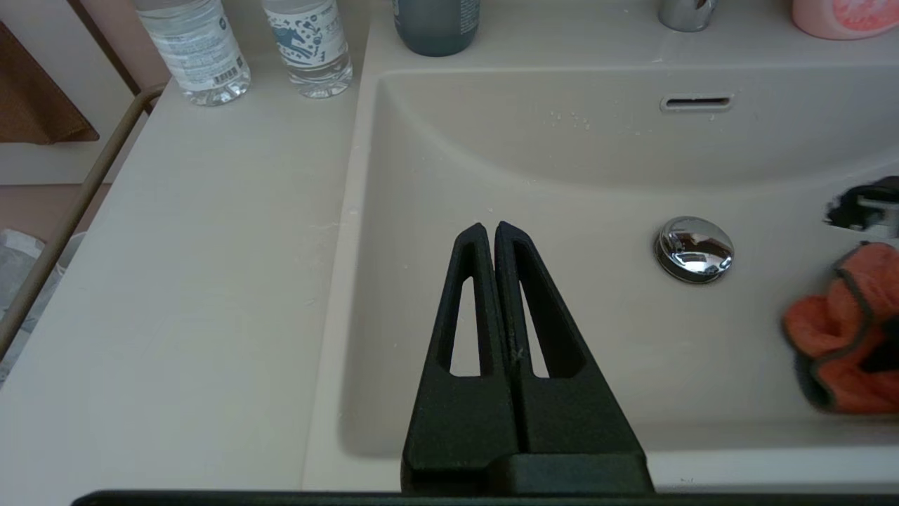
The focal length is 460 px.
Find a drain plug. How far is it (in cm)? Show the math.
Location: (693, 249)
Endpoints: (659, 231), (727, 269)
Apparent span = √((727 − 659)² + (269 − 231)²) = 78 px
True span ≈ 6.8 cm
Depth = focal length × true span ÷ apparent span = 460 × 6.8 ÷ 78 = 40.1 cm
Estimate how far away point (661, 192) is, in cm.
47.0
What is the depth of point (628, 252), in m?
0.439
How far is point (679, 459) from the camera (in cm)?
21.2
